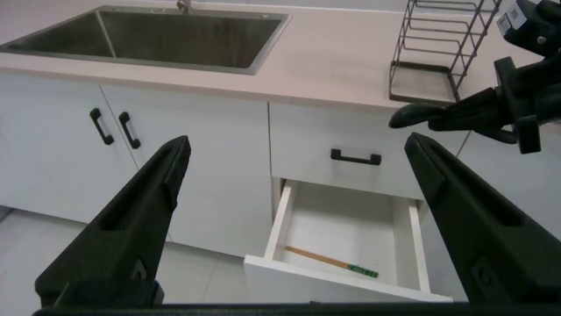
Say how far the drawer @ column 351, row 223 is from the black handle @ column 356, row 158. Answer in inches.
Roughly 11.3 inches in a straight line.
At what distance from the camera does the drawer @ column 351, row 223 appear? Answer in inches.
The depth is 31.8 inches.
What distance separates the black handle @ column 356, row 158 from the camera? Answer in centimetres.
Maybe 58.9 centimetres.
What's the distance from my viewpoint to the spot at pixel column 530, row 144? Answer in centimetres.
27.6 centimetres from the camera.
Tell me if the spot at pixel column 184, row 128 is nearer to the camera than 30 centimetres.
nope
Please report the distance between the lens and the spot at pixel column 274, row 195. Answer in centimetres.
About 75.4 centimetres.
